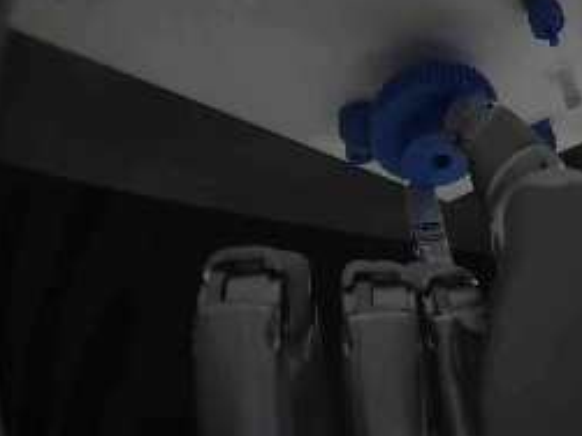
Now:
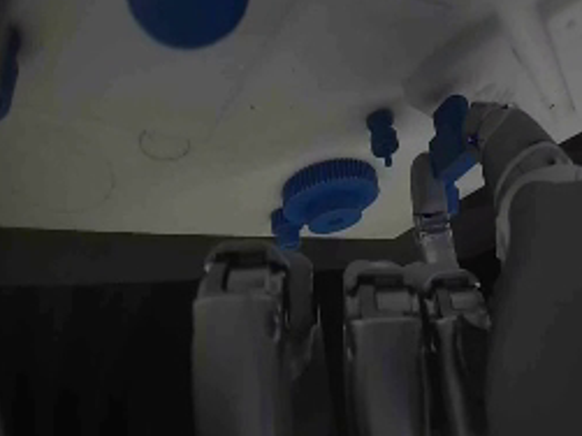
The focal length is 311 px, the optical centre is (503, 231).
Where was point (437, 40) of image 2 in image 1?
out of view
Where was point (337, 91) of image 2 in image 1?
out of view
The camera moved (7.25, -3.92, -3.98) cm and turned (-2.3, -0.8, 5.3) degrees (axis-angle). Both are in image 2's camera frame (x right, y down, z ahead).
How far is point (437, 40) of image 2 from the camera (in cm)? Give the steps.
In image 1: out of view, so can't triangulate
Depth ≈ 11.8 cm
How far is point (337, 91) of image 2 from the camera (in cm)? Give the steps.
In image 1: out of view, so can't triangulate
Depth ≈ 11.7 cm
